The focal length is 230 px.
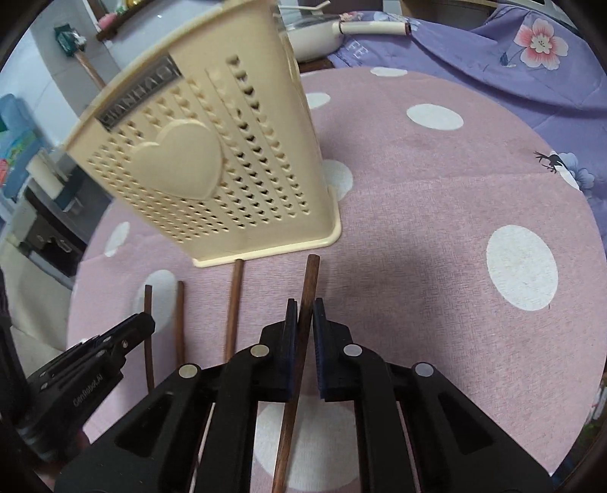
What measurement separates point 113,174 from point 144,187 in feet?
0.075

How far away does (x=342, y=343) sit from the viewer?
8.4 cm

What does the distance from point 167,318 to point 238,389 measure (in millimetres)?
155

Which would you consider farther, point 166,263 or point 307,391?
point 166,263

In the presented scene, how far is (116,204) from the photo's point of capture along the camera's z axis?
0.369 m

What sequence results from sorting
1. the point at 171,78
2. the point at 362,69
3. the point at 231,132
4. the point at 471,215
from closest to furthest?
1. the point at 171,78
2. the point at 231,132
3. the point at 471,215
4. the point at 362,69

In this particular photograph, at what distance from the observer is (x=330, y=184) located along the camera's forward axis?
199mm

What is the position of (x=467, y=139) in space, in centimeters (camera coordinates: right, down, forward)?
(17.4, -11.2, 18.3)

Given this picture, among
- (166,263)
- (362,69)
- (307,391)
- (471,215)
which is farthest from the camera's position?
(362,69)

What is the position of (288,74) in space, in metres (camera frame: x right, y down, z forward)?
(-0.005, -0.066, 0.073)

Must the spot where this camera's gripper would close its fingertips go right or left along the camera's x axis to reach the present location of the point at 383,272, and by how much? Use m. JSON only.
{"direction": "right", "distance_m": 0.051}

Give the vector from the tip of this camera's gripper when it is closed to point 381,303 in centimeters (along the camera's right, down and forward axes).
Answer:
(4.6, -0.1, 0.4)

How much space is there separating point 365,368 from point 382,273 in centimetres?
8.4

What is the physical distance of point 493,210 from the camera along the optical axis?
0.450 ft

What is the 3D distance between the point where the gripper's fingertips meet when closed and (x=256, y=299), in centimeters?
4.7

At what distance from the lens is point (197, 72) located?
0.205ft

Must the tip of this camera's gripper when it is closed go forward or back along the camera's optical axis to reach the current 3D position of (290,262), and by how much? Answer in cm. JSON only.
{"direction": "forward", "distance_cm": 4.0}

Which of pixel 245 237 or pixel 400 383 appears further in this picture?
pixel 245 237

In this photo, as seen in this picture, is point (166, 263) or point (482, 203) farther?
point (166, 263)

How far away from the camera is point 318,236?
162 millimetres

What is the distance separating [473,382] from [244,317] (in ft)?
0.511

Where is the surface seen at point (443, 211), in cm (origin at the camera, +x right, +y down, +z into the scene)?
(10.6, -2.6, 15.2)

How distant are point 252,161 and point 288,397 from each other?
0.101 meters

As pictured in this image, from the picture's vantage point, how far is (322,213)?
14.4cm

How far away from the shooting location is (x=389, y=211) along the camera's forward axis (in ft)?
0.548

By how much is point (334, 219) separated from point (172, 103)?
0.126 meters

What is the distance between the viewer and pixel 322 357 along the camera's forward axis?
0.077 metres
